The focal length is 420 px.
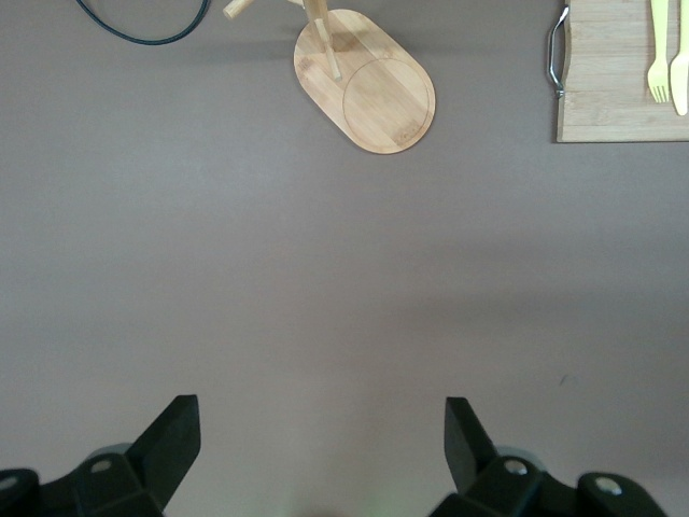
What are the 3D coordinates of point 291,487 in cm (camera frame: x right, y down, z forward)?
(-9.4, 37.1, 68.6)

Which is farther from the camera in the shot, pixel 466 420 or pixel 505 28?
pixel 505 28

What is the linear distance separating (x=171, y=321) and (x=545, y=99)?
0.643 m

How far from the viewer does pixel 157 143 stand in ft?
1.989

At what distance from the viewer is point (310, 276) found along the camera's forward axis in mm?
631

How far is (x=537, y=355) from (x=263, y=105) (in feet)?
1.831

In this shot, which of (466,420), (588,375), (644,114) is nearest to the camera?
(466,420)

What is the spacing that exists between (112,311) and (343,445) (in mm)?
423

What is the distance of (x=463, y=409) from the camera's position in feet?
0.446

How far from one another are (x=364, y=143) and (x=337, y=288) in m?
0.215

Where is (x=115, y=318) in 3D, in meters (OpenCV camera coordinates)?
(-0.363, 0.086, 0.648)

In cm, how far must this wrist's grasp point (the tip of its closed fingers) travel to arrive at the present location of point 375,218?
47.2

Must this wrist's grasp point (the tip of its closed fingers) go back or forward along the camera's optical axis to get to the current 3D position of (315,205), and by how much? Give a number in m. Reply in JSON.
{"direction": "forward", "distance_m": 0.451}

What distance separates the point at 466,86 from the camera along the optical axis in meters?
0.585

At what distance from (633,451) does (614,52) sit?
0.605 m

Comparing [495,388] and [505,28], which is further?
[495,388]

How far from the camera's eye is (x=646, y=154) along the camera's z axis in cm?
59.4

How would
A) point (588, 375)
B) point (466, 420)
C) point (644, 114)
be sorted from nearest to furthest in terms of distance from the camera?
point (466, 420)
point (644, 114)
point (588, 375)

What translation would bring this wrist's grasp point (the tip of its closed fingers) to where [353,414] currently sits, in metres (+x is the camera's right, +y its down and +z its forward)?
(0.019, 0.178, 0.500)

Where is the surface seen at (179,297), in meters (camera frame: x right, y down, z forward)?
(-0.260, 0.054, 0.641)

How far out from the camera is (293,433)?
67.1cm

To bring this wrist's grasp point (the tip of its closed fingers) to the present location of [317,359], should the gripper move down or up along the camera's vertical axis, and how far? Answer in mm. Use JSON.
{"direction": "down", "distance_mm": 88}

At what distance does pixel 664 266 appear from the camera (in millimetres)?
618

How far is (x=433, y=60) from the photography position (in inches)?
22.86

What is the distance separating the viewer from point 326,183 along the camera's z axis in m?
0.610

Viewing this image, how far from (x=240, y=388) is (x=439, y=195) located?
0.429 m

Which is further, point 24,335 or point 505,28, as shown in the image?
point 24,335
